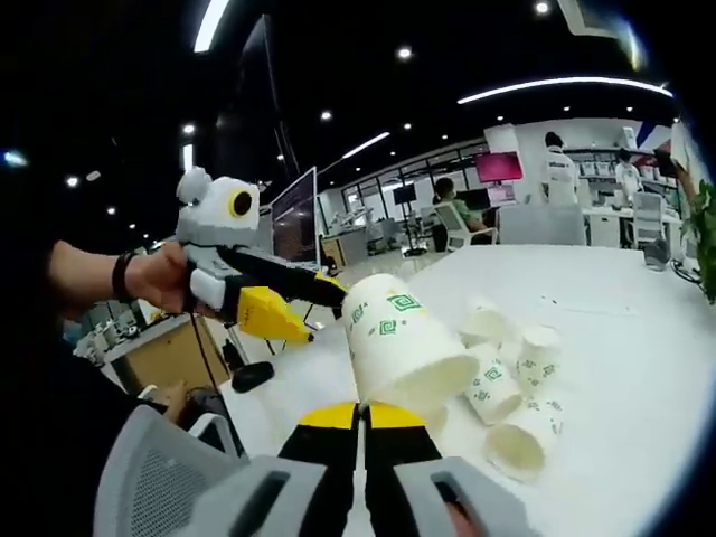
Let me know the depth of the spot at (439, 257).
The depth is 3.668 m.
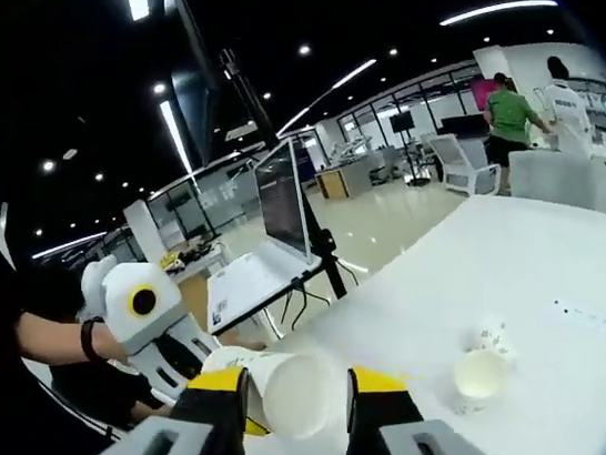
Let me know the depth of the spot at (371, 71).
The depth is 3.875 m.
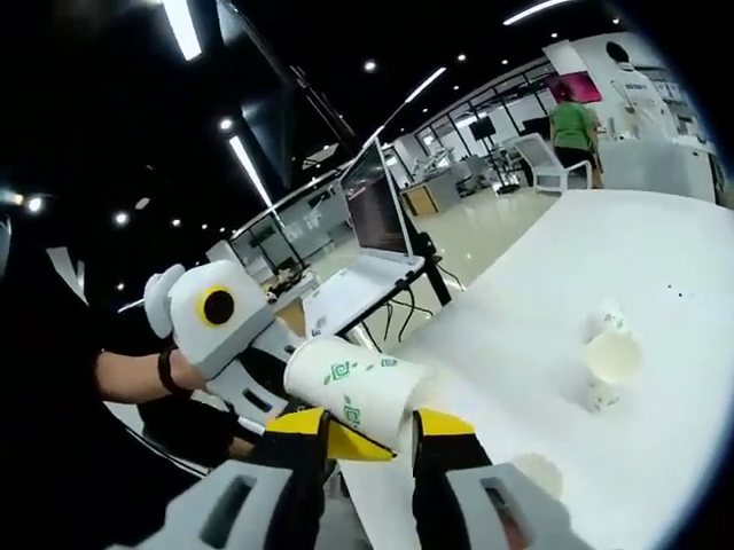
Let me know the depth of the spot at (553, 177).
The depth is 1.236 m.
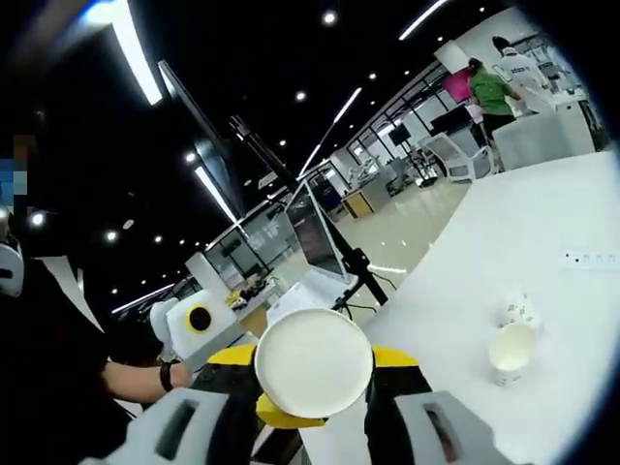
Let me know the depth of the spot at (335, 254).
The depth is 0.433 m.
